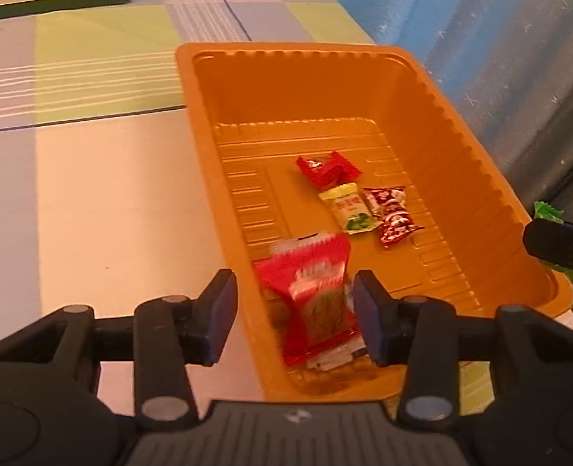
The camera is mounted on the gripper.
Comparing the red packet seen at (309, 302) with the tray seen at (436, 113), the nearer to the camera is the red packet.
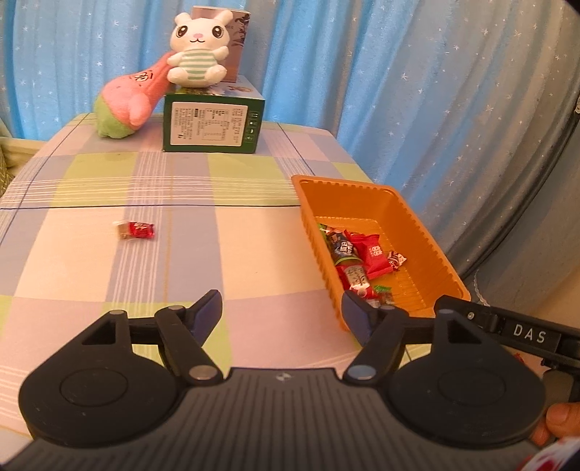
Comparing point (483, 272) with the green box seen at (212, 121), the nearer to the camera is the green box seen at (212, 121).
